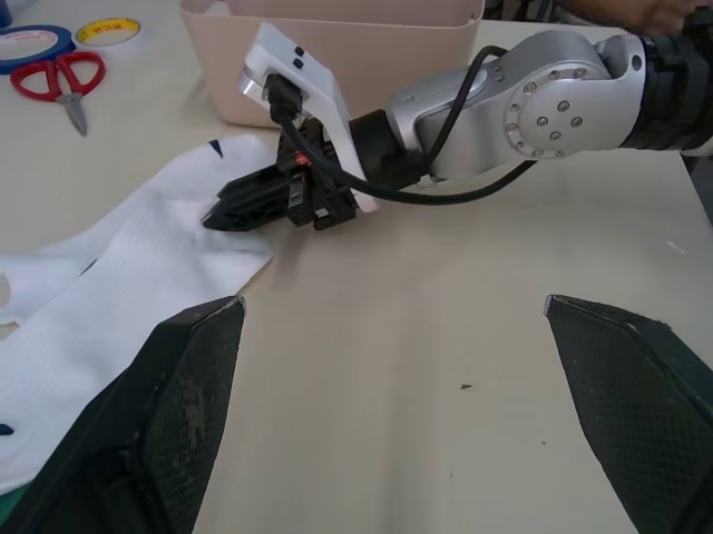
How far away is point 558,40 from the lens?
0.725 ft

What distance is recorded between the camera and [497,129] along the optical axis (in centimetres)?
23.9

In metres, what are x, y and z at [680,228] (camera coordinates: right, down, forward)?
(0.222, -0.026, 0.301)

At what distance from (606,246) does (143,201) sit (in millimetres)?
328

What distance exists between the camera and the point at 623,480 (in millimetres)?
73

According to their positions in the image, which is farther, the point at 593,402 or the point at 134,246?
the point at 134,246

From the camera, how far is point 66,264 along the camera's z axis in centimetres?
28.3

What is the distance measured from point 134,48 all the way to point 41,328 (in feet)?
1.351

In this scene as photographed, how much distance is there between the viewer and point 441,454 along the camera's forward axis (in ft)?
0.677

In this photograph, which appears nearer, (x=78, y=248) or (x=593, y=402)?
(x=593, y=402)

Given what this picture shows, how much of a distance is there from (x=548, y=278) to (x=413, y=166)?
0.109 metres

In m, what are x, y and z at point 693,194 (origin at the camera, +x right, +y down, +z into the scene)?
(0.250, -0.054, 0.325)

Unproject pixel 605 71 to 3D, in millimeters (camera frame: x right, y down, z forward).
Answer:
(122, -96, 215)

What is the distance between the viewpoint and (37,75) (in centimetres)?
46.8

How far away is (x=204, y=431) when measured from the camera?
74 mm

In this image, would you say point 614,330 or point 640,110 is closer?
point 614,330

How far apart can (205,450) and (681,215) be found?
13.92 inches

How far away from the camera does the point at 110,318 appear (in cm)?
25.3

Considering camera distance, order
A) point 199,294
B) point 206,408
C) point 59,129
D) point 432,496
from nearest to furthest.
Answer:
point 206,408, point 432,496, point 199,294, point 59,129

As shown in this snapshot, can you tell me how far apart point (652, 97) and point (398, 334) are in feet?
0.585

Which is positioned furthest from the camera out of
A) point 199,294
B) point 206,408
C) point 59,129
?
point 59,129

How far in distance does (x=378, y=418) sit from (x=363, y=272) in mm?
97

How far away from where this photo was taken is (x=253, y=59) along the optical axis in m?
0.217
